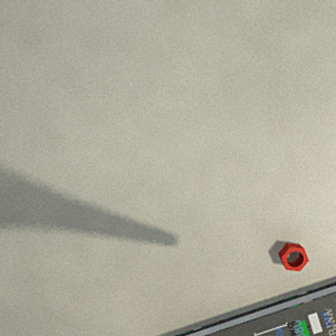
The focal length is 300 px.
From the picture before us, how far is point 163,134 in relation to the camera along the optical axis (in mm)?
156

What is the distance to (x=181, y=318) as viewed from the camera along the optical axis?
16.4 centimetres

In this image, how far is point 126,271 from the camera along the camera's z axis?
164mm

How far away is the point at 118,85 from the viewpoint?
155mm

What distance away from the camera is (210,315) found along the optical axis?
162 mm

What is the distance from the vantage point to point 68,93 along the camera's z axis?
158 mm

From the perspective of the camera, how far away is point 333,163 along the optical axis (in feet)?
0.490
